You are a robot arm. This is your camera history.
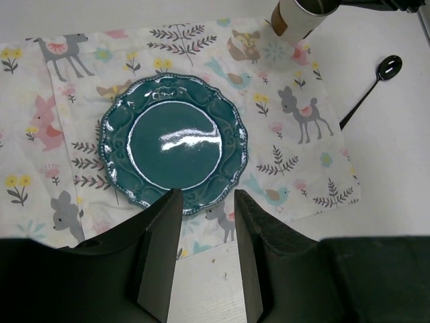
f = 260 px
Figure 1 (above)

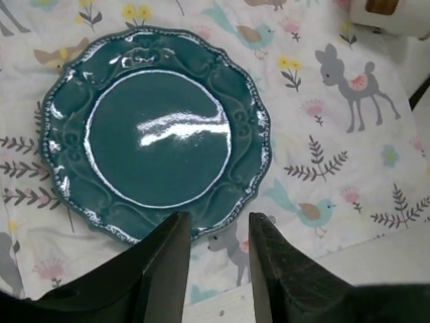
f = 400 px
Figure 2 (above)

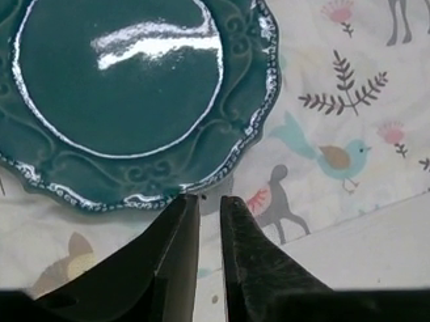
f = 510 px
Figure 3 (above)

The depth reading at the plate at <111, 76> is 33.4 centimeters.
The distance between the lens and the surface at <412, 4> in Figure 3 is 39.6 centimeters.
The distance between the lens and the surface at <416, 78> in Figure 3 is 39.2 centimeters.
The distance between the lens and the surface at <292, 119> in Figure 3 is 36.7 centimeters.
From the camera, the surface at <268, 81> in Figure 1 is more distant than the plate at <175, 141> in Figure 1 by 6.2 centimeters.
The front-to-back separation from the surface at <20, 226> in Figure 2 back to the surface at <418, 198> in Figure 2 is 8.9 centimeters.
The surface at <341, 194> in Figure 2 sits 40.8 centimeters from the camera.
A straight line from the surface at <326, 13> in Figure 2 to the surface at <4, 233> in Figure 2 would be 39.6 centimeters long.
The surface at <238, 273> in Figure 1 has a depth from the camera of 37.6 centimeters.
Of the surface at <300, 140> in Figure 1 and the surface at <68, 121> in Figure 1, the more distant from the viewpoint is the surface at <300, 140> in Figure 1.
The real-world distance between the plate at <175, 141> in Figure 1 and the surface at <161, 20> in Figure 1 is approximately 20.1 centimeters.
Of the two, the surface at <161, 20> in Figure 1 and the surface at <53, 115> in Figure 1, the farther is the surface at <161, 20> in Figure 1.
